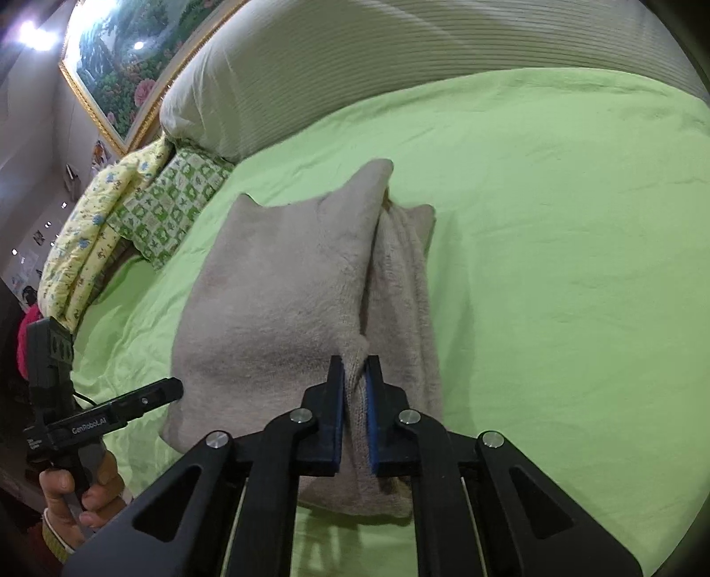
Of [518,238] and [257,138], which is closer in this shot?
[518,238]

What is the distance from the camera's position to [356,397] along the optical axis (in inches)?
4.30

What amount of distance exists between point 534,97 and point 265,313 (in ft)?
1.451

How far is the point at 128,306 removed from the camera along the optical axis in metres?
0.495

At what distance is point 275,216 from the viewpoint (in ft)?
0.858

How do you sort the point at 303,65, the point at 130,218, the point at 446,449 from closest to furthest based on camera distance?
the point at 446,449 < the point at 303,65 < the point at 130,218

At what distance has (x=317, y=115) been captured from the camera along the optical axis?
18.59 inches

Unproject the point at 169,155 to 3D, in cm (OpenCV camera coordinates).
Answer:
(-54.0, -40.7, 58.9)

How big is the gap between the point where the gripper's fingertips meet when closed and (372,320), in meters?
0.028

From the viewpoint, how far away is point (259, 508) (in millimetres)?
43

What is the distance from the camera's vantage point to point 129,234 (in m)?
0.513

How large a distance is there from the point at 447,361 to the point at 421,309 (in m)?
0.035

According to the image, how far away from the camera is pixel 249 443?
7.0 centimetres

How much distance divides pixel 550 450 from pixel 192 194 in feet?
2.558

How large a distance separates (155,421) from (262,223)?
0.843ft

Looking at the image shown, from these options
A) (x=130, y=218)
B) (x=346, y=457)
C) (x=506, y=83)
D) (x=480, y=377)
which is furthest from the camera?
(x=130, y=218)

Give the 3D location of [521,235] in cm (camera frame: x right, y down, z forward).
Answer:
(12.3, -4.3, 16.9)

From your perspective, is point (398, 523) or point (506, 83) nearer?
point (398, 523)

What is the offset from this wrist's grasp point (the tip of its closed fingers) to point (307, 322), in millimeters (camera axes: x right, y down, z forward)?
(-26, -21, 16)

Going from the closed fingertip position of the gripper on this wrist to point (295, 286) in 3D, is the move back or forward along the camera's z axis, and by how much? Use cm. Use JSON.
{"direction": "forward", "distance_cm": 3.8}

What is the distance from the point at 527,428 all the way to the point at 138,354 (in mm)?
508

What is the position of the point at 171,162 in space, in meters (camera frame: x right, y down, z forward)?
(-0.500, -0.361, 0.564)

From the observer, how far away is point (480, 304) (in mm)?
160

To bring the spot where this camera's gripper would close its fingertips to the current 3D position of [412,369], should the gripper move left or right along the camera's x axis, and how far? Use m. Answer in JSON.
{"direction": "right", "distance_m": 0.028}

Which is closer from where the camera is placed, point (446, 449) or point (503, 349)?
point (446, 449)

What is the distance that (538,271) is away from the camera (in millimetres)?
147

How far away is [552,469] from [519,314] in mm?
92
